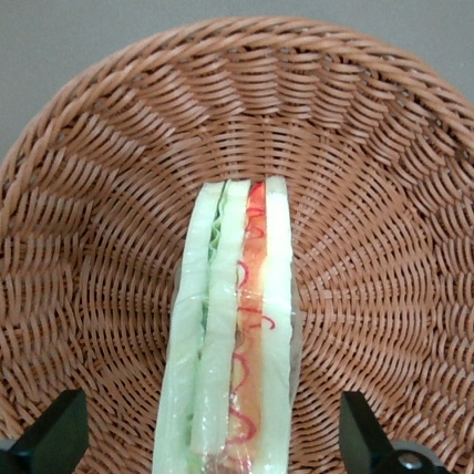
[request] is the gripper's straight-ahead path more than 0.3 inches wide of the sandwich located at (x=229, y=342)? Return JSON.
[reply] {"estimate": true}
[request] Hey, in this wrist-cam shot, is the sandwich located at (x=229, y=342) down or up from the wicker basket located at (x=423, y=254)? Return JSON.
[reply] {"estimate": "down"}
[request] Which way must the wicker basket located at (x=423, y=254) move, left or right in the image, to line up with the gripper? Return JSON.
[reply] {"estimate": "left"}
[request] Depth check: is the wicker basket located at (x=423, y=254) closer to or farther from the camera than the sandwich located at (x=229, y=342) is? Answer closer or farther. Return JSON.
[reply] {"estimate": "farther"}
